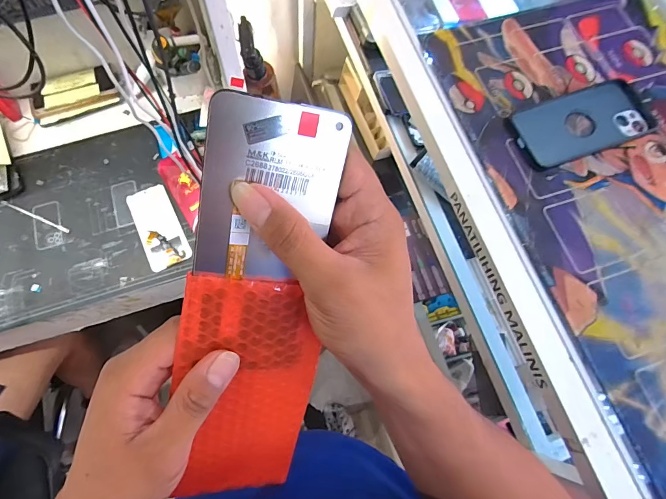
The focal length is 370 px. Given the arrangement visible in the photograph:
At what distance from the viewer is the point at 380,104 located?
647mm

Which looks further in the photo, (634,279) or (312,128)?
(634,279)

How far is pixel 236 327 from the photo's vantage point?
0.703 ft

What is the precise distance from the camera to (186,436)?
19.9 centimetres

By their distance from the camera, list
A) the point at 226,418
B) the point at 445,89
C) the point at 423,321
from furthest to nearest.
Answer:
the point at 423,321, the point at 445,89, the point at 226,418

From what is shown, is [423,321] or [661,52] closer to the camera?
[661,52]

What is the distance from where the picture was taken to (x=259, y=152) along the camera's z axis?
18.2 centimetres

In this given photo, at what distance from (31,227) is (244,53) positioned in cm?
55.8

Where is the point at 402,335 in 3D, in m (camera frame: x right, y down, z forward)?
(0.036, 0.046, 0.203)

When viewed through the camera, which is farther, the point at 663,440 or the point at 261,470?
the point at 663,440

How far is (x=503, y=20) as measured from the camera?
0.47 meters

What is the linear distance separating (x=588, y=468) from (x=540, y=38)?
0.46 m

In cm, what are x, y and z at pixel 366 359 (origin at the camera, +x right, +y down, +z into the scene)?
(1.7, 5.9, 20.2)

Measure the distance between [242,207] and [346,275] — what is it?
61 mm

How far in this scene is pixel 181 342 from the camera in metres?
0.21

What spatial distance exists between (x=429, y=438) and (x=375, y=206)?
158 mm

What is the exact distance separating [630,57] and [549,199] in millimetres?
215

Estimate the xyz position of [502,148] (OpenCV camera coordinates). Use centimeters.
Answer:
(18.0, -10.9, 41.9)

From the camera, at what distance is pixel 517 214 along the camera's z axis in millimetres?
396

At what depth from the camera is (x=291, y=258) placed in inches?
6.99

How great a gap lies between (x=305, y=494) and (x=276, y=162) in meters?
0.24

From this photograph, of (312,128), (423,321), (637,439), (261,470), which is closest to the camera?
(312,128)

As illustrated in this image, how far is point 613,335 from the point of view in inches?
14.26
